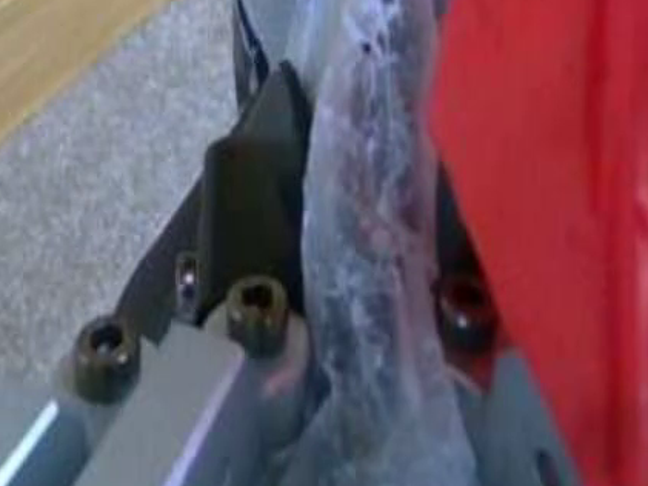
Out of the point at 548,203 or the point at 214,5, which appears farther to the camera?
the point at 214,5

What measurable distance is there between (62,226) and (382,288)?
0.374 meters

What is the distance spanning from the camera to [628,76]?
7.4cm

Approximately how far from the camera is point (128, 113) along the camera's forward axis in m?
0.502

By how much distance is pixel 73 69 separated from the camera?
0.493 metres

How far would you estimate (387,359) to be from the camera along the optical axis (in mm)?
108

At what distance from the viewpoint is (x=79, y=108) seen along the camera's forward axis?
0.491m

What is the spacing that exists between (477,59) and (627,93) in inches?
0.79

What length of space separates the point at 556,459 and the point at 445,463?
20 millimetres

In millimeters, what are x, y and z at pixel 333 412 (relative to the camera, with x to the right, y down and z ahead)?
(1, 18, 108)

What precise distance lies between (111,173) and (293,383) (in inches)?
15.84

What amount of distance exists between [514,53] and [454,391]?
37mm

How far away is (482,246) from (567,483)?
0.021m

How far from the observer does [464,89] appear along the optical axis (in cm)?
9.2

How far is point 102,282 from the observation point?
0.435 meters

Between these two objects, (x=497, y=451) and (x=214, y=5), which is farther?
(x=214, y=5)

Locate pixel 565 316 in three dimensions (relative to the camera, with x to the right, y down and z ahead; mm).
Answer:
(25, 5, 81)

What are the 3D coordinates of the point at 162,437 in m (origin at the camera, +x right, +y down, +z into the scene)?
(-0.017, 0.015, 0.080)

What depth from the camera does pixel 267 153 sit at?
0.401 feet

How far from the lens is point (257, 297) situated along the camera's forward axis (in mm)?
104
